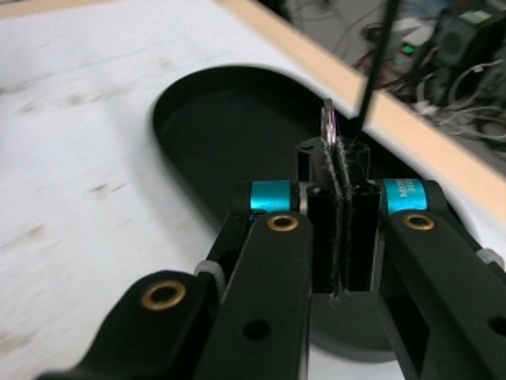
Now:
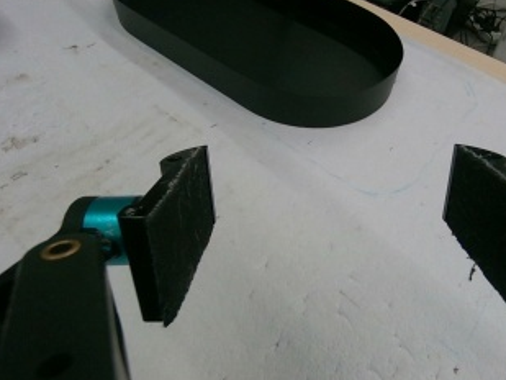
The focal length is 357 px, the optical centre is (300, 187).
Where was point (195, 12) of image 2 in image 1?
[241, 146]
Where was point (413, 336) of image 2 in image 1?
out of view
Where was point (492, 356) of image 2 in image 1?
out of view
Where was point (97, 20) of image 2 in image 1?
[133, 148]
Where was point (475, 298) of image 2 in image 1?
out of view
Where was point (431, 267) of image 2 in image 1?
out of view
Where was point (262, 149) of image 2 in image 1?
out of view
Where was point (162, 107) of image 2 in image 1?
hidden
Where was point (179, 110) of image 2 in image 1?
hidden
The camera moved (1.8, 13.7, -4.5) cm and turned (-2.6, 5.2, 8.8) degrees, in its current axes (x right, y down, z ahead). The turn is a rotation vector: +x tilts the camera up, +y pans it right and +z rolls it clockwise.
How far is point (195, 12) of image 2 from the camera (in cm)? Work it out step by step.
Same point in image 1: (241, 146)
Lens distortion: small
With the camera's turn undone = (241, 146) rotated by (2.6, -5.2, -8.8) degrees = (200, 141)
Disparity in y = 141 − 12 = 129 px
Pixels from centre = 141 − 187 = -46 px
Depth = (focal length × move down − pixels from centre × move ahead) ÷ disparity = (357 × 13.7 − (-46) × (-4.5)) ÷ 129 = (4890.9 − 207) ÷ 129 = 4683.9 ÷ 129 = 36.3 cm
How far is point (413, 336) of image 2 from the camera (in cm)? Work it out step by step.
Same point in image 1: out of view, so can't triangulate
Depth ≈ 17.9 cm
